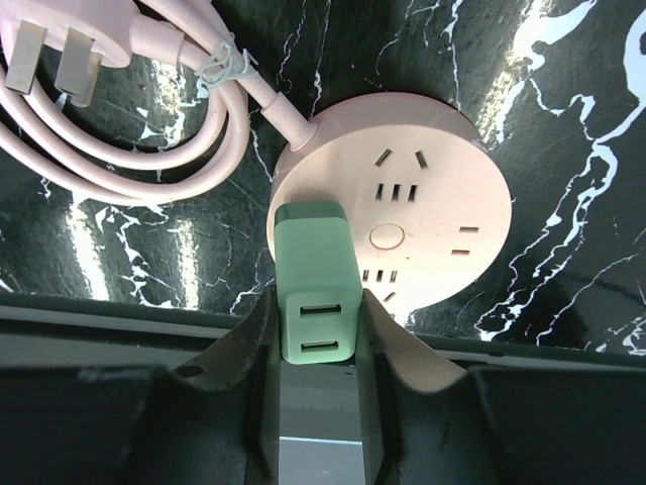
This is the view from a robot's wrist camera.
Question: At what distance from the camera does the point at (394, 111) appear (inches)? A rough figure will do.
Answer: 5 inches

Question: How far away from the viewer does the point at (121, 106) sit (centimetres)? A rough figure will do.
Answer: 16 centimetres

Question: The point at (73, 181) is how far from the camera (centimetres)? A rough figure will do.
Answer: 17 centimetres

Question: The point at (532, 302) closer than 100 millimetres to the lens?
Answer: No

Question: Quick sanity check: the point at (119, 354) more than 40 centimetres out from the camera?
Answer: No

